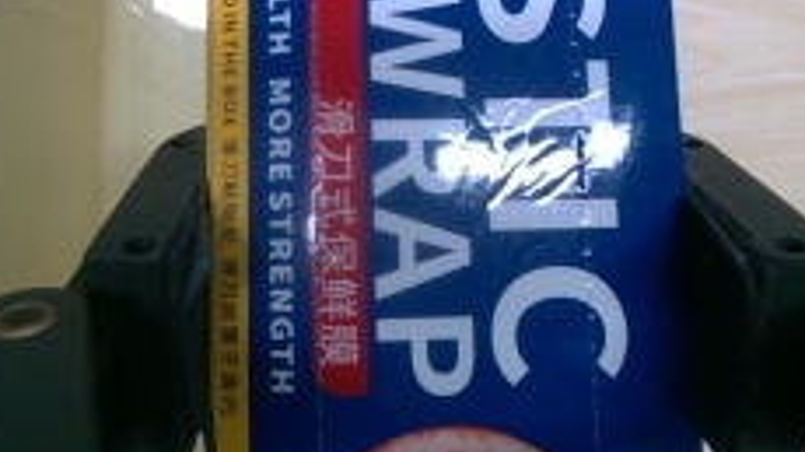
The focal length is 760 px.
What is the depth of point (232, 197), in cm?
8.7
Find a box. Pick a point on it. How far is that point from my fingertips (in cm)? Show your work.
Where the fingertips would meet: pixel (422, 173), depth ≈ 11.2 cm
Box: pixel (449, 145), depth ≈ 8.8 cm
Forward = object depth − fingertip depth = 8.8 − 11.2 = -2.4 cm
Right of the fingertips ≈ 0.1 cm
Down from the fingertips ≈ -0.5 cm
Straight-line distance = √(forward² + right² + down²) = √((-2.4)² + 0.1² + (-0.5)²) = 2.5 cm
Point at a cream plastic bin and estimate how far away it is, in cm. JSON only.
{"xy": [57, 61], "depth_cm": 27.5}
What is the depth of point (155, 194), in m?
0.086
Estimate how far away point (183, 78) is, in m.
0.340
